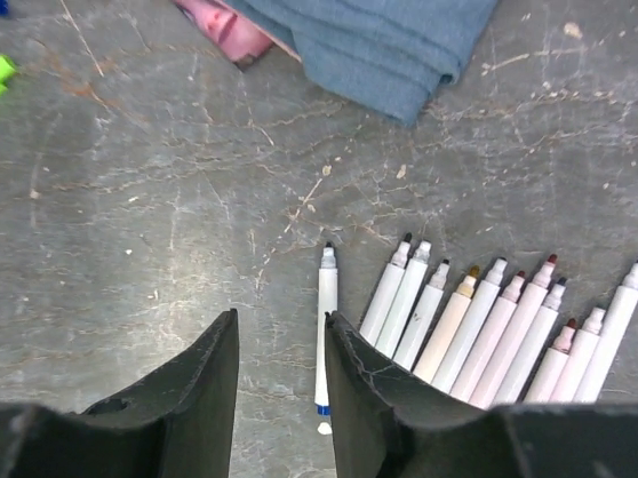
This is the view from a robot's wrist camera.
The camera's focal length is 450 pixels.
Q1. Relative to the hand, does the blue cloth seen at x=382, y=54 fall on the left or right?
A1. Right for the blue cloth seen at x=382, y=54.

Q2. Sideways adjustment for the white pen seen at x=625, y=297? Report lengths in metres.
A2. Looks like 0.159 metres right.

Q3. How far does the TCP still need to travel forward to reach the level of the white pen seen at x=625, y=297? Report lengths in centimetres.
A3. 3.9 centimetres.

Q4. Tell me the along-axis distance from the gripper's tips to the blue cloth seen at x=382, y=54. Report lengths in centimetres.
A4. About 11.1 centimetres along the axis.

